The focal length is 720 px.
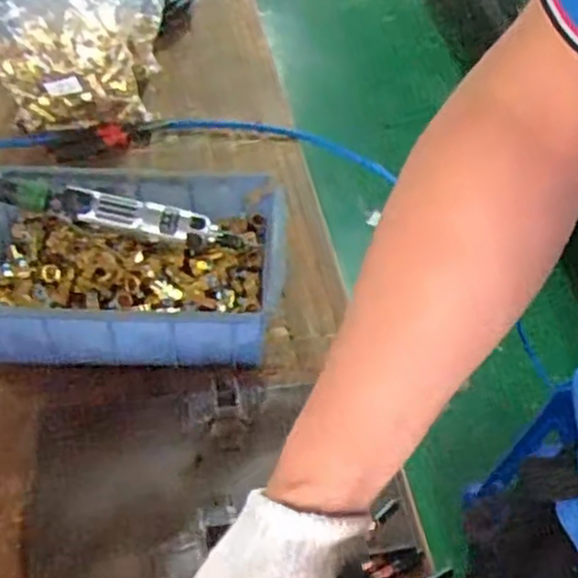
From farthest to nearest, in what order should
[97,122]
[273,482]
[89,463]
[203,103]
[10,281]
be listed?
[203,103], [97,122], [10,281], [89,463], [273,482]

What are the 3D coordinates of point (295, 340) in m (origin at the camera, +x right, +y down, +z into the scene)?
(0.007, 0.053, 0.743)

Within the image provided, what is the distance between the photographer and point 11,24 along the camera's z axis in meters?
0.837

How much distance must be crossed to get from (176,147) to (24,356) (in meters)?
0.383

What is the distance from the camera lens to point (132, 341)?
2.137 ft

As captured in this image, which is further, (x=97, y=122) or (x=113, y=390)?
(x=97, y=122)

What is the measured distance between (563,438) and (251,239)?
37.3cm

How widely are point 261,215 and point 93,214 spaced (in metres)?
0.174

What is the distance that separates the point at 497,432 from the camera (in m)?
0.540

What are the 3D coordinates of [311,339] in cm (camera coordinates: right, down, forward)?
(2.4, 5.3, 74.8)

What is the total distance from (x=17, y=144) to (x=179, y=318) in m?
0.401

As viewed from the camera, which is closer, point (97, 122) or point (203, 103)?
point (97, 122)

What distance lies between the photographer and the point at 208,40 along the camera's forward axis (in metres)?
1.165

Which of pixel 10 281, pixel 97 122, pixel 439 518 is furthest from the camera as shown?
pixel 97 122

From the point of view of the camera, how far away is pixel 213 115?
1.022 m

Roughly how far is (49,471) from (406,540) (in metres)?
0.303

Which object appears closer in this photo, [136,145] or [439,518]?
[439,518]

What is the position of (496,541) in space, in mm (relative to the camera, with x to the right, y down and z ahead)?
(157, 191, 531)

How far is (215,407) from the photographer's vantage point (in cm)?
63.7

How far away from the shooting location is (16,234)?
29.75 inches

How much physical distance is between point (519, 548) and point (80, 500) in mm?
351

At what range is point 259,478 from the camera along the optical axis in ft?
1.990

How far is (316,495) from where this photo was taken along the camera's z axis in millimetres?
363
